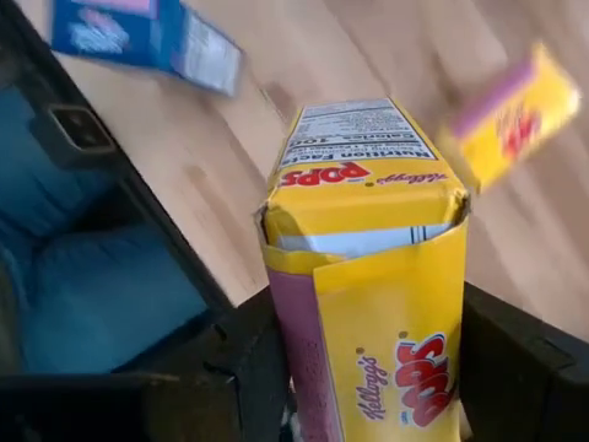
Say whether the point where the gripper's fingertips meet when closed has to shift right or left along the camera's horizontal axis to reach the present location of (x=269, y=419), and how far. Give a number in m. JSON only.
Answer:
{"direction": "left", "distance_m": 0.026}

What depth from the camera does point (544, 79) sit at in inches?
7.53

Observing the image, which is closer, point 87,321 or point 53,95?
point 53,95

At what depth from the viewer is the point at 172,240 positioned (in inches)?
15.05

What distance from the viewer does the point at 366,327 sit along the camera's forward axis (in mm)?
72

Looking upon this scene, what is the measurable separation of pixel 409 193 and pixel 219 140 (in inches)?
12.31

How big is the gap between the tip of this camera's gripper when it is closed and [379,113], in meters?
0.057

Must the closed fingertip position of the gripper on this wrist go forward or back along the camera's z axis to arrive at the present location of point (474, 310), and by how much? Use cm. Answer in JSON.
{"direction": "back", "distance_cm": 2.9}

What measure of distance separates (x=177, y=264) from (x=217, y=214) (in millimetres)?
63

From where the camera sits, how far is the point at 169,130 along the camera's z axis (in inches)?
14.49

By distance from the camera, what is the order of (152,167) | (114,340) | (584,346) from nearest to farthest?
(584,346) → (152,167) → (114,340)

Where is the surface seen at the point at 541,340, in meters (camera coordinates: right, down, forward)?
(0.042, 0.020, 0.063)

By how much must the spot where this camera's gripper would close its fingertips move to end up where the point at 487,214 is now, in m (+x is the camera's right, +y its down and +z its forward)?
(0.143, -0.024, 0.217)

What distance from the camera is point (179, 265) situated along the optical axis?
1.261 feet

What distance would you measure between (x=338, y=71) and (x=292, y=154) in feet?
0.860

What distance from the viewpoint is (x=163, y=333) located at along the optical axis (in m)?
0.401

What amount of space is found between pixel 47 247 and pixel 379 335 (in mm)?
442

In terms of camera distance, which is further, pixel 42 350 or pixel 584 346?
pixel 42 350

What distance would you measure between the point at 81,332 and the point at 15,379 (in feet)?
1.413

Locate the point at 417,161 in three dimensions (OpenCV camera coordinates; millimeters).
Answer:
(25, -12, 80)

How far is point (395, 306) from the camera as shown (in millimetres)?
70

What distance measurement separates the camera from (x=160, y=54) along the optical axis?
232mm

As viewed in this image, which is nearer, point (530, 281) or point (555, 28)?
point (555, 28)

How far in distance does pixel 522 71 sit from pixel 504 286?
0.204m

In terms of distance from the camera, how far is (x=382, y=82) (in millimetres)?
324

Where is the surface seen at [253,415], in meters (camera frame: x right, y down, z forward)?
(-0.007, 0.033, 0.069)

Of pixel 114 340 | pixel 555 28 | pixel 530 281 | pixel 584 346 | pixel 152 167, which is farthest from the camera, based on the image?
pixel 114 340
